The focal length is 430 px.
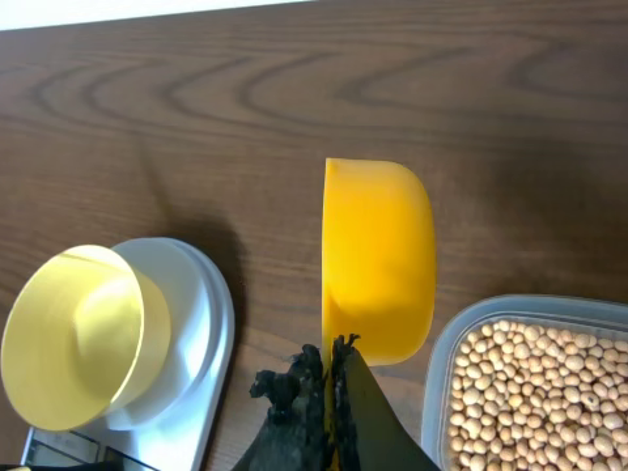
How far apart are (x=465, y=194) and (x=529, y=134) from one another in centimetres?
6.4

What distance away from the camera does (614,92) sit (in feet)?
0.977

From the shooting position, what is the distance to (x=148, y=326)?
0.882 feet

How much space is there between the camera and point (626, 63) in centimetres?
30.2

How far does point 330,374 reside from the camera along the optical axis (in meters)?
0.087

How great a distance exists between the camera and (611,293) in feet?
0.856

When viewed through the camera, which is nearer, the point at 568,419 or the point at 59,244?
the point at 568,419

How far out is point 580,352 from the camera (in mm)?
215

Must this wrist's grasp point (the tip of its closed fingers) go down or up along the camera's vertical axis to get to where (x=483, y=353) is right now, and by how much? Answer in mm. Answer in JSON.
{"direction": "down", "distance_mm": 28}

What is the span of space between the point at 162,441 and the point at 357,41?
361mm

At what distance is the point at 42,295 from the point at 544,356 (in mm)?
328

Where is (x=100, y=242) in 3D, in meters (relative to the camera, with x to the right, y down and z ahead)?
(-0.203, 0.007, 0.402)

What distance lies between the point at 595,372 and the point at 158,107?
0.422 metres

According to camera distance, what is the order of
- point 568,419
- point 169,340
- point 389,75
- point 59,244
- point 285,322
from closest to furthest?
point 568,419, point 169,340, point 285,322, point 389,75, point 59,244

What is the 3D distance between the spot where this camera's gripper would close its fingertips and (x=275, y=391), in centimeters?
1.9

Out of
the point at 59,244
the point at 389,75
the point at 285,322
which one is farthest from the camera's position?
the point at 59,244

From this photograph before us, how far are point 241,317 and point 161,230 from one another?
117 millimetres

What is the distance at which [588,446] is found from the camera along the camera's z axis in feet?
0.651

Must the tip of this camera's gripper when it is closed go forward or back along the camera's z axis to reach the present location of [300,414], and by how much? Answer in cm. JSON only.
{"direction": "back", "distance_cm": 2.4}

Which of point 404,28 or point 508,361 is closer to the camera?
point 508,361

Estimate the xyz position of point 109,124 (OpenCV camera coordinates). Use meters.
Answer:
(-0.217, -0.117, 0.447)

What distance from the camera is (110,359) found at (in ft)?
1.021

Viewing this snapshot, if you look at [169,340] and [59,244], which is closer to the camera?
[169,340]

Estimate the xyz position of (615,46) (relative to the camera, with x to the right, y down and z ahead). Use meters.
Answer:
(0.222, -0.139, 0.308)

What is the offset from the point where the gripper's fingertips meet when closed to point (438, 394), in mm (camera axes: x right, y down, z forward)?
(63, 46, 119)

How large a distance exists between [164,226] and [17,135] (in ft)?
0.852

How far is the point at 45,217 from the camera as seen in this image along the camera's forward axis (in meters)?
0.435
